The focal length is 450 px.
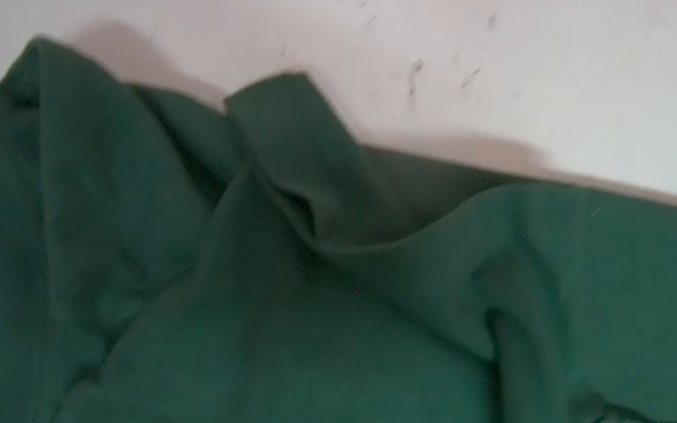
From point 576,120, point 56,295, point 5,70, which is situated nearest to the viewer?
point 56,295

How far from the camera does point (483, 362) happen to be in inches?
6.96

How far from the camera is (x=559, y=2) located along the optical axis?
23.3cm

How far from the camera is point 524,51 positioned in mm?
224

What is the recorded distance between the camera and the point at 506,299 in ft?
0.611

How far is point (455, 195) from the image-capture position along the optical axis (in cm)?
19.7

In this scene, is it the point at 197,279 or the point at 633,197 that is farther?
the point at 633,197

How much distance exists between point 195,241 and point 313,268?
0.149 feet

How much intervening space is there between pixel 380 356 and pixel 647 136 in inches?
6.54

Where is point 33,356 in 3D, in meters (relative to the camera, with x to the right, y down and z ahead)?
(-0.113, 0.051, 0.162)

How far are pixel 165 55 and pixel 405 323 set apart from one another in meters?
0.145

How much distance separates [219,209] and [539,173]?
0.472 ft

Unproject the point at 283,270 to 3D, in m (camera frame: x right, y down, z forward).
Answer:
(-0.022, 0.022, 0.175)

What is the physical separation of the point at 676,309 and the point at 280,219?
0.590 ft

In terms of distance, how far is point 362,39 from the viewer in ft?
0.700

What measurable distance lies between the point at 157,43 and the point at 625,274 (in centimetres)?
22.3

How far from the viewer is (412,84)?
0.695 feet

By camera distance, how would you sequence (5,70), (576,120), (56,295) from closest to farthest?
(56,295), (5,70), (576,120)

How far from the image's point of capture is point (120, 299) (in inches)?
6.58

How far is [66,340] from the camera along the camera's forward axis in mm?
161

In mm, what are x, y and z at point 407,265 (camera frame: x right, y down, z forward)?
(26, 20, 171)

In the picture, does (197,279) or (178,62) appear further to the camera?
(178,62)

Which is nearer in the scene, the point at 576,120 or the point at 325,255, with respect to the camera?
the point at 325,255
